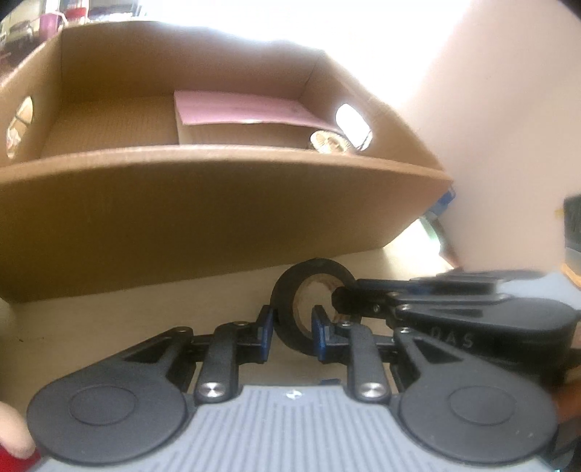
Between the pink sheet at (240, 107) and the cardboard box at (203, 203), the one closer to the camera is the cardboard box.
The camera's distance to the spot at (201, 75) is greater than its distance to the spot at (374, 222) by 76 mm.
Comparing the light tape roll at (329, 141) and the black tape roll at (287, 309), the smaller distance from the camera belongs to the black tape roll.
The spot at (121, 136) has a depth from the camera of 233 mm.
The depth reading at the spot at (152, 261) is 152 mm.
